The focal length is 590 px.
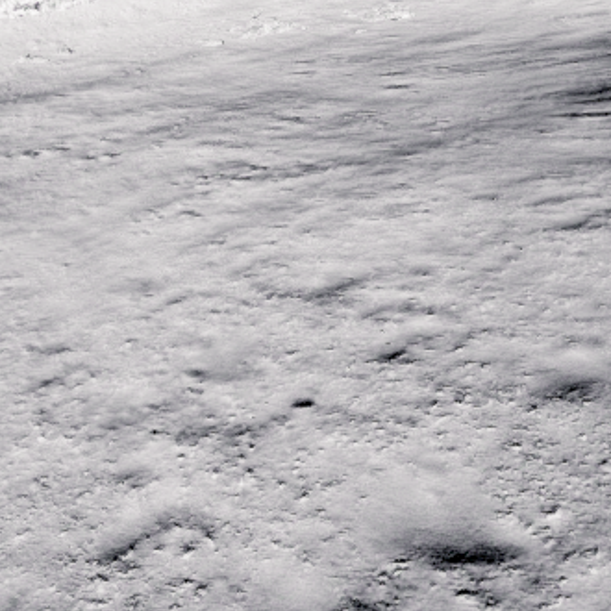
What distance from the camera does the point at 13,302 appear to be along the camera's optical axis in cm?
1252

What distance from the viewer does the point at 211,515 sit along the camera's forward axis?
6.82 m

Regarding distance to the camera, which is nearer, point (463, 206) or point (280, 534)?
point (280, 534)

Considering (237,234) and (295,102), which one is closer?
(237,234)

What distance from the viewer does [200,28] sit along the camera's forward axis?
131 feet

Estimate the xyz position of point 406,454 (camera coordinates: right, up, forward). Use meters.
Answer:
(1.07, -1.60, 6.85)

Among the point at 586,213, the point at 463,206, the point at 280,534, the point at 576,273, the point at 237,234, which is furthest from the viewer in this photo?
the point at 237,234

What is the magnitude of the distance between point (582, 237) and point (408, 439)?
16.3 ft

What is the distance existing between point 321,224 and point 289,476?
6.53 meters

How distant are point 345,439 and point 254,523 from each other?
56.4 inches

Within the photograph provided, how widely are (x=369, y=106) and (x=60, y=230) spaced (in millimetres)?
11153

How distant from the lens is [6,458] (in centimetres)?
847

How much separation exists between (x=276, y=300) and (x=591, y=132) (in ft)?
28.1

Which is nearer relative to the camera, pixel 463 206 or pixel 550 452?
pixel 550 452

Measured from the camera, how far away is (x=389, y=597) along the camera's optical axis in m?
5.55

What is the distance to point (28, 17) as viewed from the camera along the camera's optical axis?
43.0 m

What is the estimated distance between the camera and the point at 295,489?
683 centimetres

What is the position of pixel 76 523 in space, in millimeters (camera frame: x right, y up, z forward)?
(-2805, -2615, 7248)

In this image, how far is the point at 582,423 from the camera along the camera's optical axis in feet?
21.8

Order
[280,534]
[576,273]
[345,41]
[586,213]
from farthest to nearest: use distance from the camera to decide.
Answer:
[345,41], [586,213], [576,273], [280,534]

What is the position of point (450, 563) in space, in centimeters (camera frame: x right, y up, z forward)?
(125, -225, 567)

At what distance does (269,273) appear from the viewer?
11.2 meters

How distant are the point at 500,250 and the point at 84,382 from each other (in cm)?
717
